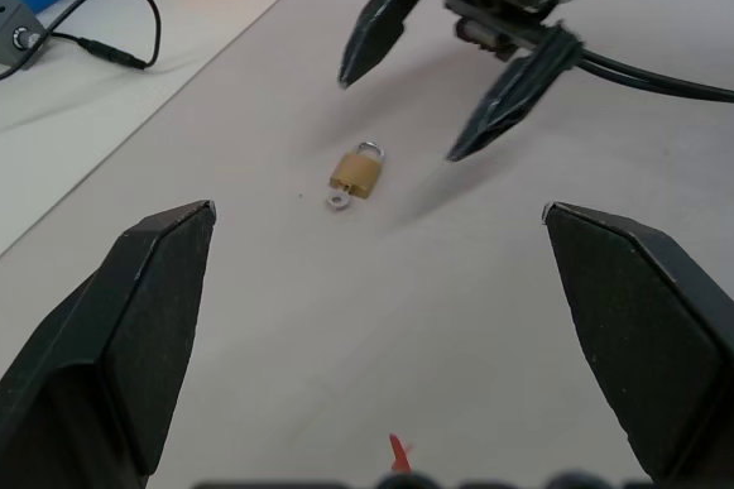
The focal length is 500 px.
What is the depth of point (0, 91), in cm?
35.8
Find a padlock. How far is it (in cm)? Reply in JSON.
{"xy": [356, 172], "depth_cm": 28.8}
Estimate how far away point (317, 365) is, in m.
0.218
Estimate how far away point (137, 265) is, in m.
0.069
